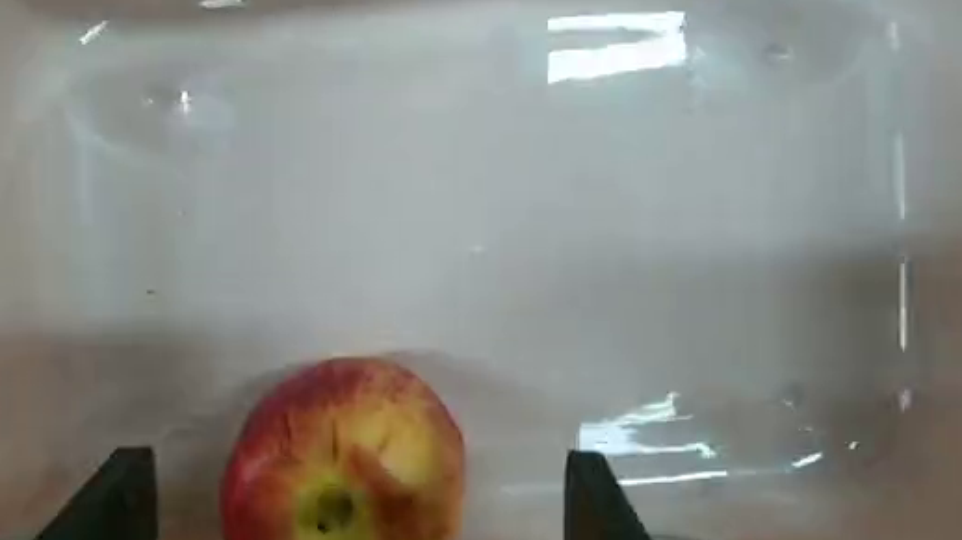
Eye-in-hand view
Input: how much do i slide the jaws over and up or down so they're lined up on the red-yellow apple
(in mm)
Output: Shift it 6 millimeters left and 15 millimeters down.
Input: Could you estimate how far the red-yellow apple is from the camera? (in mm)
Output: I'd say 177 millimeters.
